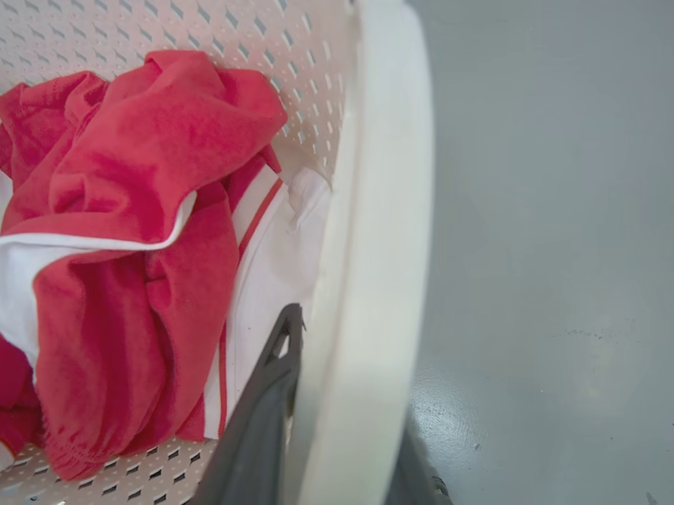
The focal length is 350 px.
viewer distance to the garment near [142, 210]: 0.113 meters.
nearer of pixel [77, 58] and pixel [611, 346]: Pixel [77, 58].
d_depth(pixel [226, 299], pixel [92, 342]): 0.027 meters.
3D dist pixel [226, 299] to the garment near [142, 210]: 0.055 meters.
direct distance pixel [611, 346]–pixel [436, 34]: 0.191 meters.
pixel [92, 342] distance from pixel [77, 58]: 0.129 meters.
